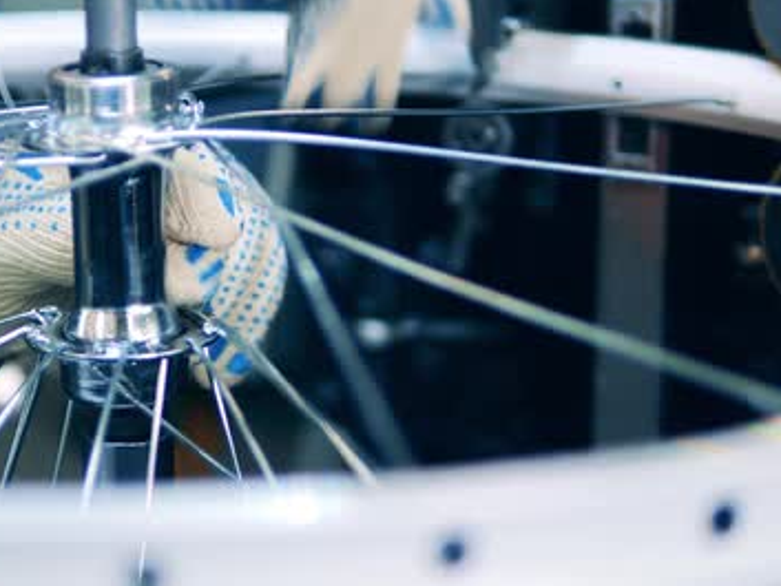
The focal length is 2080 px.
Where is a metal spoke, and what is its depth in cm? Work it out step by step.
Position in the image: (465, 111)
Endpoints: (204, 120), (731, 102)
Apparent span = √((731 - 204)² + (120 - 102)²) = 527 px
True span ≈ 16.4 cm
Distance from the camera = focal length · true span / apparent span = 2080 · 16.4 / 527 = 64.7 cm
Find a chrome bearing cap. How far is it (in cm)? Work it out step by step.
Position in the image: (111, 109)
Endpoints: (45, 122), (184, 100)
Apparent span = √((184 - 45)² + (122 - 100)²) = 141 px
True span ≈ 3.9 cm
Distance from the camera = focal length · true span / apparent span = 2080 · 3.9 / 141 = 57.5 cm
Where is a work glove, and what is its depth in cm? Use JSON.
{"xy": [40, 253], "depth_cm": 69.6}
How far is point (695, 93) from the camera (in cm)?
68.6
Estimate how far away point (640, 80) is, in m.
0.704
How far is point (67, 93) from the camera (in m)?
0.583
